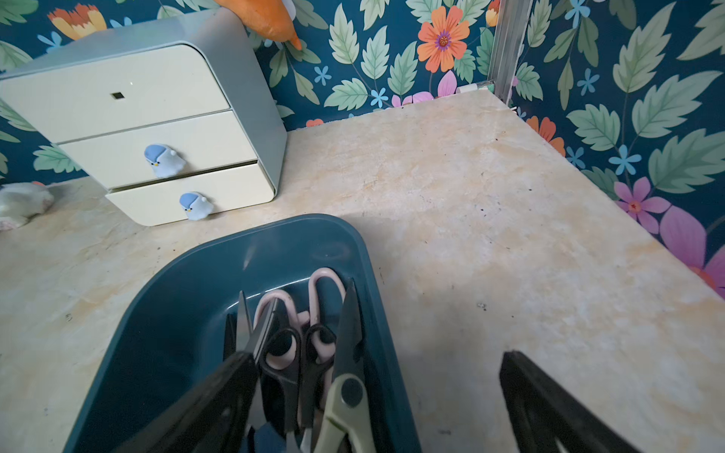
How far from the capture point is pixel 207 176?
0.275 m

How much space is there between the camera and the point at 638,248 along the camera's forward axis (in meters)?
0.217

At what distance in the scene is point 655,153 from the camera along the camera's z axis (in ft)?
0.845

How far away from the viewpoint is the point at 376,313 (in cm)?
14.5

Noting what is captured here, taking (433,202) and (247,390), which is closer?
(247,390)

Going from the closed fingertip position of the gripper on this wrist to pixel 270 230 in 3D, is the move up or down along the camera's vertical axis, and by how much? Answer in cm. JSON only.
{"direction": "up", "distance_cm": 4.5}

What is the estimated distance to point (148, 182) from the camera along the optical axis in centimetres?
27.6

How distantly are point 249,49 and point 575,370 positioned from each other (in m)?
0.425

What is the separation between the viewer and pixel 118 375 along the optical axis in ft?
0.482

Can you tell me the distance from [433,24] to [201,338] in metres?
0.475

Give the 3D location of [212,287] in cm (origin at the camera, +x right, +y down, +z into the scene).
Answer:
(-13.3, 5.2, 21.4)

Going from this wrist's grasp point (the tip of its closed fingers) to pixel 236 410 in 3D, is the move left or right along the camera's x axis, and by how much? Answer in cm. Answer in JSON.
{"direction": "left", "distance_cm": 4.7}

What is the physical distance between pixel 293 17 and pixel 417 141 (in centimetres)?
23.8

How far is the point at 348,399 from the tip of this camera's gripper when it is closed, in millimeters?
81

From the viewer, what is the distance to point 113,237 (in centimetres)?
31.9

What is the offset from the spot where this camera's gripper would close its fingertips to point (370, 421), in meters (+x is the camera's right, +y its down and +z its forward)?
(-0.001, 0.063, 0.059)

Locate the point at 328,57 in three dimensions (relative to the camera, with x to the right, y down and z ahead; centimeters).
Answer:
(-6.5, -23.9, 39.6)

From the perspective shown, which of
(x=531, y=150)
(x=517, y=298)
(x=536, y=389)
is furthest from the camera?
(x=531, y=150)

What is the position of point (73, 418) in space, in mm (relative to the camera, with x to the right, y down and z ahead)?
(-227, 139, 194)

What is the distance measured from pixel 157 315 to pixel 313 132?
12.71 inches

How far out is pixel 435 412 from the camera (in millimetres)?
165

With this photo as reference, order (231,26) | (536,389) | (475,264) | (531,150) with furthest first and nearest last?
(531,150)
(231,26)
(475,264)
(536,389)

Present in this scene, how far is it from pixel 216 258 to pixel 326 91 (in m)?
0.327

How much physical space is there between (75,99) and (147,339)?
0.658 ft

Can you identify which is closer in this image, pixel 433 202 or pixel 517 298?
pixel 517 298

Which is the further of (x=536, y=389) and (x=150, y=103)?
(x=150, y=103)

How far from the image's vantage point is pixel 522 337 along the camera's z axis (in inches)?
7.33
